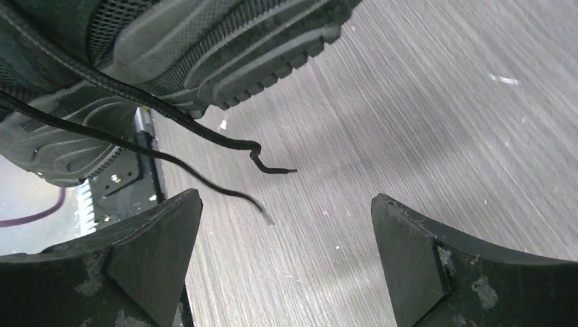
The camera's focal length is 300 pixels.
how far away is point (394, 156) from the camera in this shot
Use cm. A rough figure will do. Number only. 28
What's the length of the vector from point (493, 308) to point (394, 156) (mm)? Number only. 229
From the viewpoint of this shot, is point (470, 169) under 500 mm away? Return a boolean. true
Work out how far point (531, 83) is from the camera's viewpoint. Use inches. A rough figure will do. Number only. 10
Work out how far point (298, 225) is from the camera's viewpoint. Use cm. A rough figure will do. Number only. 30
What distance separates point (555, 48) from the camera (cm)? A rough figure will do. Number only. 26
